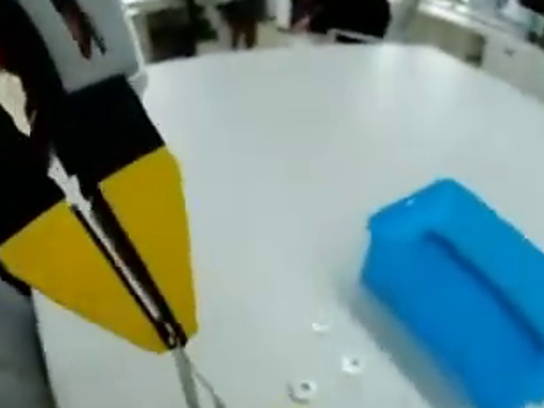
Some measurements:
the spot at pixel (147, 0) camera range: 67.4 in
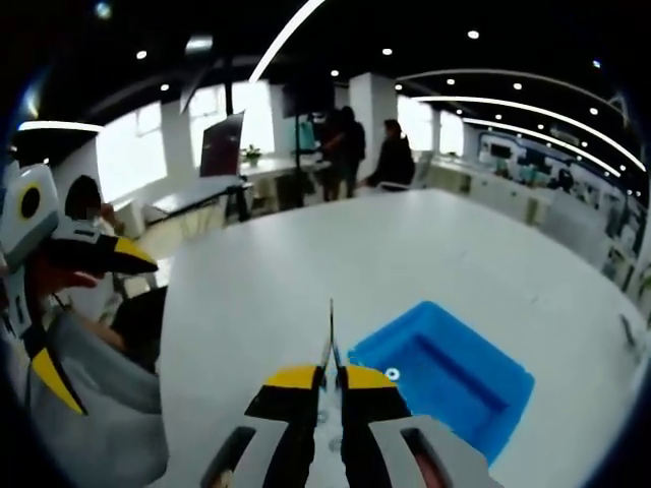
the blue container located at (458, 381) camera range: 7.2 in
